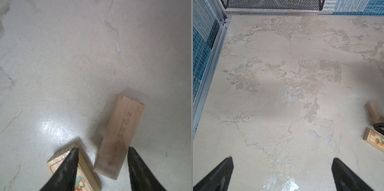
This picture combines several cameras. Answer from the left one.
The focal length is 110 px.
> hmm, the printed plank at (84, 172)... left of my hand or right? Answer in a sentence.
The answer is left.
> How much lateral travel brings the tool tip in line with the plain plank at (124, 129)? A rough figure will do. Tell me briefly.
2 cm to the right, roughly.
